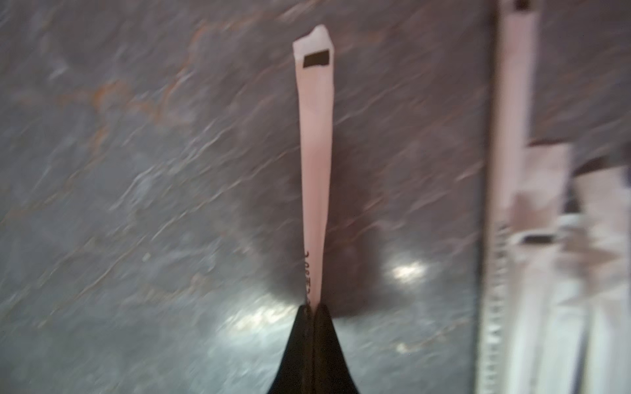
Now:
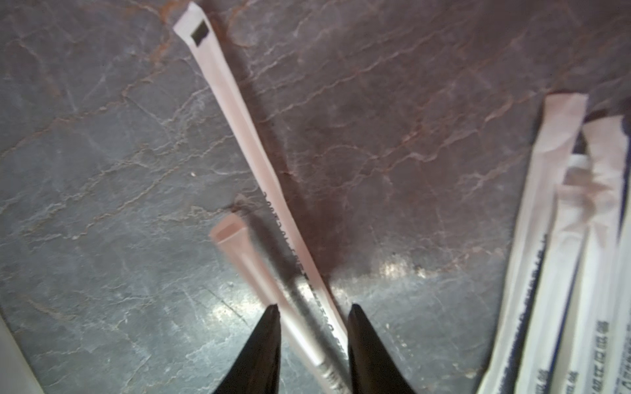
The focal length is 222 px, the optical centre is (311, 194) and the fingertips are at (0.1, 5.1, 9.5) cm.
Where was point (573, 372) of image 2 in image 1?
out of view
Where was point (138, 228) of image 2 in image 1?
[99, 313]
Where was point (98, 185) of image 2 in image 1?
[56, 273]
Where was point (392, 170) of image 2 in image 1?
[356, 242]
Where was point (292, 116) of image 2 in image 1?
[239, 192]
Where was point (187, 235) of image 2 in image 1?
[148, 318]
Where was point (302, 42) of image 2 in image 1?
[241, 115]
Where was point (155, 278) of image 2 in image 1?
[123, 361]
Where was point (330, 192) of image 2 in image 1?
[289, 267]
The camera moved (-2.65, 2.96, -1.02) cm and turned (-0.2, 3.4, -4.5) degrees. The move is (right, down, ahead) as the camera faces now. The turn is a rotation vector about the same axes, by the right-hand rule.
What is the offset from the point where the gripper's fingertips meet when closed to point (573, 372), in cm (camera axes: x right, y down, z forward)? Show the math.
In image 1: out of view, so can't triangulate
Depth ≈ 10.8 cm
Right of the camera ≈ 12.9 cm
Down from the camera ≈ 8.2 cm
From the fingertips = (right, down, depth) − fingertips = (12.9, 8.2, 10.8) − (0.1, 5.1, 9.5) = (12.8, 3.1, 1.3) cm
Would closing now pinch that exact spot? no
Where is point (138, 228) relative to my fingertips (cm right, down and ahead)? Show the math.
In image 1: (99, 313)
Lens distortion: small
Corrected for the turn = (99, 313) rotated by (0.2, -3.4, 4.5) degrees = (63, 301)
Disparity in x = 63 − 138 = -75 px
Pixels from centre = 63 − 311 = -248 px
Depth = (focal length × move right − pixels from centre × move ahead) / disparity = (222 × (-2.65) − (-248) × (-1.02)) / (-75) = (-588.3 − 252.96) / (-75) = -841.26 / (-75) = 11.2 cm
Right of the camera = (x − centre x) × depth / focal length = (138 − 311) × 11.2 / 222 = -8.7 cm
Down from the camera = (y − centre y) × depth / focal length = (228 − 194) × 11.2 / 222 = 1.7 cm
From the fingertips = (right, down, depth) − fingertips = (-8.7, 1.7, 11.2) − (0.1, 5.1, 9.5) = (-8.8, -3.4, 1.7) cm
Would closing now pinch that exact spot? no
